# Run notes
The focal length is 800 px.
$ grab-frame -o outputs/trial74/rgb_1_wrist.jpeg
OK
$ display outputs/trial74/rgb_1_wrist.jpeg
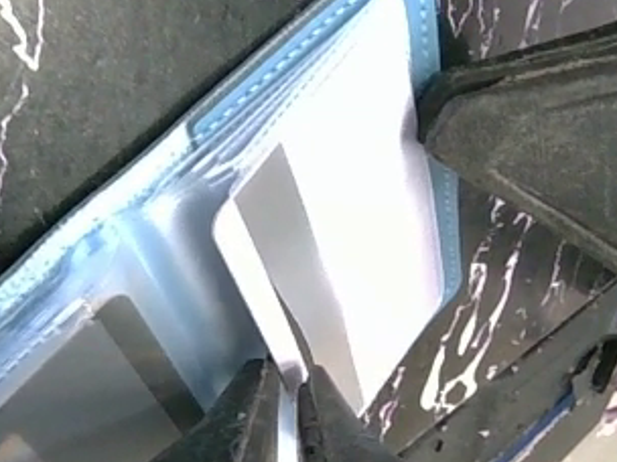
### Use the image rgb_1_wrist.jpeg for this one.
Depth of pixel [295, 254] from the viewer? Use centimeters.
14.0 cm

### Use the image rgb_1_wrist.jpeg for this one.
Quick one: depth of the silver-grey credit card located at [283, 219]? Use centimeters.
13.4 cm

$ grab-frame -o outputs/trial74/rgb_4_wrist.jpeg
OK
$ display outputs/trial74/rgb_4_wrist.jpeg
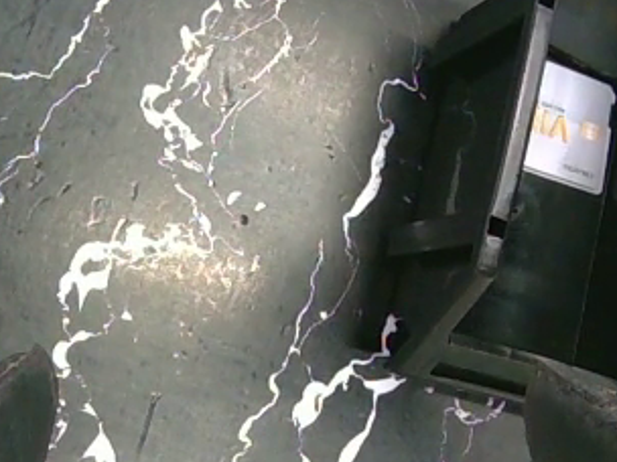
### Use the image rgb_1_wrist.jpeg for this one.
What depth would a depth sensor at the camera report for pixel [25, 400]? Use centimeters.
10.8 cm

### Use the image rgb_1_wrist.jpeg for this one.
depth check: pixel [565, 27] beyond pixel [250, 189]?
yes

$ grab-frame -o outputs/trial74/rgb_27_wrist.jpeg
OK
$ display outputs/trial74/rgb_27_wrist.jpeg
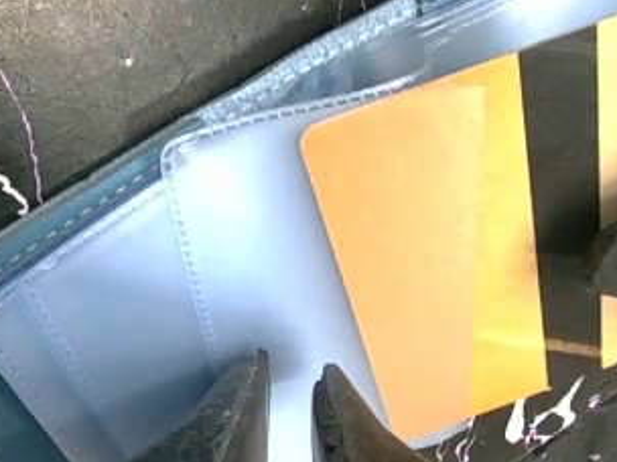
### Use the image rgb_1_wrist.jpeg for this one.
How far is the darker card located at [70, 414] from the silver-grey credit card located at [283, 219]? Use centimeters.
4.6 cm

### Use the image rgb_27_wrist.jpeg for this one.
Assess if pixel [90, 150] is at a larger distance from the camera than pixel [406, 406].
no

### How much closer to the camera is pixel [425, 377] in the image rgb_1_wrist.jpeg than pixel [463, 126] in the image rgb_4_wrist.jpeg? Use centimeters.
9.5 cm

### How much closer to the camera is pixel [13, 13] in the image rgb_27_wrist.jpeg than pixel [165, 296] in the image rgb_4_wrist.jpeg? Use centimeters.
21.5 cm

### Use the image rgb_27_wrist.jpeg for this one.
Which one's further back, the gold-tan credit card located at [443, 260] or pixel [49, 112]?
the gold-tan credit card located at [443, 260]

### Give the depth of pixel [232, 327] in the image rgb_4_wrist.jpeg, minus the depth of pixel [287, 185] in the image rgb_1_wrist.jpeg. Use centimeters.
19.2 cm

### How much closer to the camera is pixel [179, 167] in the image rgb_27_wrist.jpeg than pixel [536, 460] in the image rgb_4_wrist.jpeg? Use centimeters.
2.5 cm

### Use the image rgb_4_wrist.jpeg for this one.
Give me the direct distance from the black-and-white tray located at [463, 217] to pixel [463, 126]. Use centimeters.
5.3 cm

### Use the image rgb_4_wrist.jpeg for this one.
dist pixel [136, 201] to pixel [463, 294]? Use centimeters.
13.1 cm

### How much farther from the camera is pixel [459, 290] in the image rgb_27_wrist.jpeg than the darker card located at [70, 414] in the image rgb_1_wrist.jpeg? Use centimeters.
3.5 cm

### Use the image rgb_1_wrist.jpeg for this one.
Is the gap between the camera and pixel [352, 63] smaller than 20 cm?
yes

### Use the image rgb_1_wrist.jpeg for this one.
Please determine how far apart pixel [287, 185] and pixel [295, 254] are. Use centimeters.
1.4 cm

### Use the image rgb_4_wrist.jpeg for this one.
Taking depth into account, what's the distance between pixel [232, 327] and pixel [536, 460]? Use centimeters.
19.6 cm

